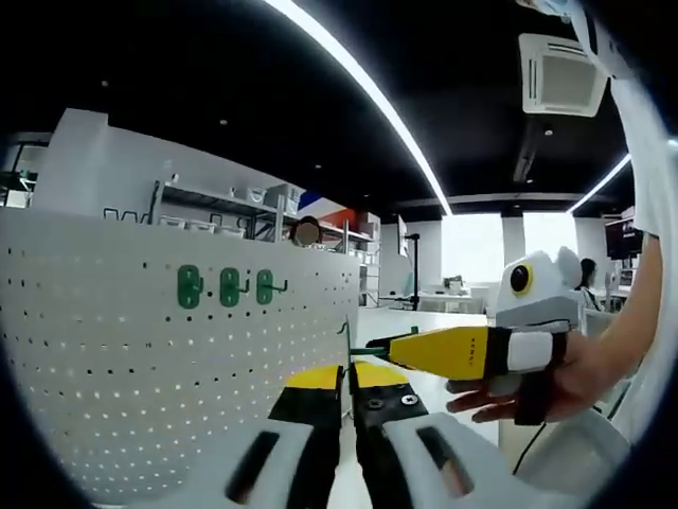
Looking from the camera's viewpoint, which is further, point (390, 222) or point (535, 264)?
point (390, 222)

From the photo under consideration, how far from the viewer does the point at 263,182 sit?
3.067m

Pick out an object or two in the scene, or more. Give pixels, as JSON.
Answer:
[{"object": "green hook", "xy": [360, 349]}]

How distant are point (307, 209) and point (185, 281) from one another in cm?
411.8

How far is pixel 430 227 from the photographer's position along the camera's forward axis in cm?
550.3

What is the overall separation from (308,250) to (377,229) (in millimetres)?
4788

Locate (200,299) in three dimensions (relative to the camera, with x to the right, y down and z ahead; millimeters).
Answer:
(-149, 42, 199)

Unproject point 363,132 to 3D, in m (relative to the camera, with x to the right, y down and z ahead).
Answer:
(0.275, -1.634, 2.550)

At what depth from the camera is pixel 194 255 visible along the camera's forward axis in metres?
0.194

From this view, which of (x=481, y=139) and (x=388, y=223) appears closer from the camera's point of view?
(x=481, y=139)

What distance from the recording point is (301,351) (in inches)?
12.88

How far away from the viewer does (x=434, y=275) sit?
523.6cm

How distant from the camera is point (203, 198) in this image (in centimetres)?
202.6

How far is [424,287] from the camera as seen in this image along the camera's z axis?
381.7 centimetres

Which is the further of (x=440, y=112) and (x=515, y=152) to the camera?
(x=515, y=152)

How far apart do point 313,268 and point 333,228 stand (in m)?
3.417

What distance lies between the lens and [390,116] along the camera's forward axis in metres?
1.841

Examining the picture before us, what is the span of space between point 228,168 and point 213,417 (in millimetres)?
3084
